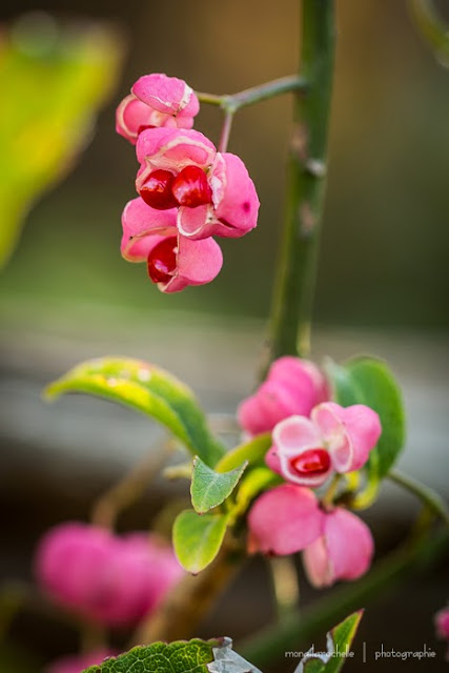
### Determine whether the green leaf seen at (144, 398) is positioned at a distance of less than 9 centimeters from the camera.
no

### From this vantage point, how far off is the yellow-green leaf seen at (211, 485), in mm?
175 millimeters

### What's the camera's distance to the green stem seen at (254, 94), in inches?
7.5 inches

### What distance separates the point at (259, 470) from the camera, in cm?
20.1 centimeters

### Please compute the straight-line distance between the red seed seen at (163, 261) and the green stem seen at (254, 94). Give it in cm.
2.8 centimeters

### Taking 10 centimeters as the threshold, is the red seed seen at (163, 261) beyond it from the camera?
yes

